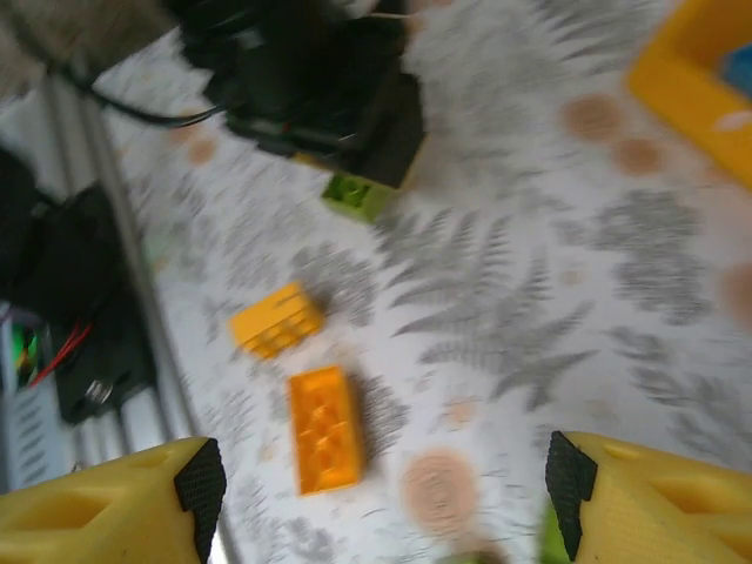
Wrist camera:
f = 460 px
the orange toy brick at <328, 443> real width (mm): 35
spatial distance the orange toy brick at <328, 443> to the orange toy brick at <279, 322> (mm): 73
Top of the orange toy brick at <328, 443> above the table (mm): 22
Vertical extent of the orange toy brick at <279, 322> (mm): 32
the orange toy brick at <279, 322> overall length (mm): 47
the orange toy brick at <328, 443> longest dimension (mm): 62
